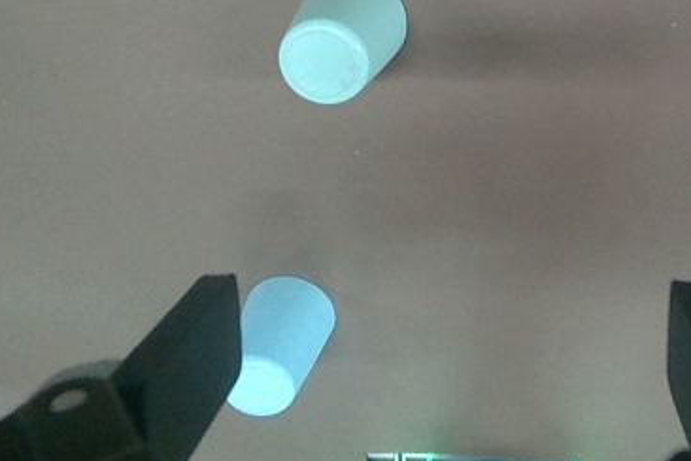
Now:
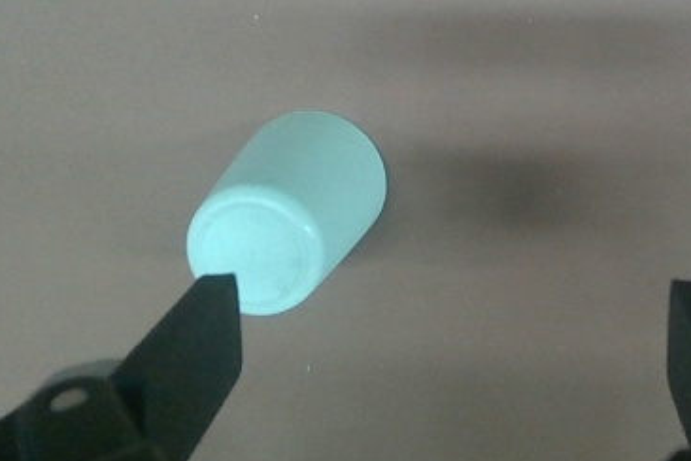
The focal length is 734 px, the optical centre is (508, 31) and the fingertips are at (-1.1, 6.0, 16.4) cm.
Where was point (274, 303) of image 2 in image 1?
[339, 95]
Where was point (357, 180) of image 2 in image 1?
[388, 17]
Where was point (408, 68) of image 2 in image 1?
out of view
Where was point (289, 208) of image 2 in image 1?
[346, 34]
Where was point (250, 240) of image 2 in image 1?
[320, 54]
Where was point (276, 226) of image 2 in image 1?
[338, 44]
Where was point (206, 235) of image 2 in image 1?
[291, 53]
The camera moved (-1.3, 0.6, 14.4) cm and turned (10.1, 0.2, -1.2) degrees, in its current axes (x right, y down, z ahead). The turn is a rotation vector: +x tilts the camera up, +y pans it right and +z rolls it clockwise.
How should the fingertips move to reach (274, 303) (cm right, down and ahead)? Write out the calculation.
Same point in image 1: (339, 95)
Lens distortion: small
With the camera's turn undone = (339, 95) rotated by (-10.1, -0.2, 1.2) degrees = (328, 225)
Disparity in y = 225 - 303 = -78 px
Pixels from centre = 225 - 31 = 194 px
Depth = (focal length * move down - pixels from centre * move ahead) / disparity = (734 * 0.6 - 194 * 14.4) / (-78) = (440.4 - 2793.6) / (-78) = -2353.2 / (-78) = 30.2 cm
Right of the camera ≈ -9.7 cm
Down from the camera ≈ 11.3 cm
Offset = (right, down, depth) - fingertips = (-9.7, 11.3, 30.2) - (-1.1, 6.0, 16.4) = (-8.6, 5.3, 13.8) cm
Between the fingers? no
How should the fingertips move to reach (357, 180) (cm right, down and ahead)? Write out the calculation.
Same point in image 1: (388, 17)
Lens distortion: small
With the camera's turn undone = (388, 17) rotated by (-10.1, -0.2, 1.2) degrees = (383, 145)
Disparity in y = 145 - 180 = -35 px
Pixels from centre = 145 - 31 = 114 px
Depth = (focal length * move down - pixels from centre * move ahead) / disparity = (734 * 0.6 - 114 * 14.4) / (-35) = (440.4 - 1641.6) / (-35) = -1201.2 / (-35) = 34.3 cm
Right of the camera = (x - centre x) * depth / focal length = (357 - 508) * 34.3 / 734 = -7.1 cm
Down from the camera = (y - centre y) * depth / focal length = (180 - 31) * 34.3 / 734 = 7.0 cm
Offset = (right, down, depth) - fingertips = (-7.1, 7.0, 34.3) - (-1.1, 6.0, 16.4) = (-6.0, 1.0, 17.9) cm
Between the fingers? no
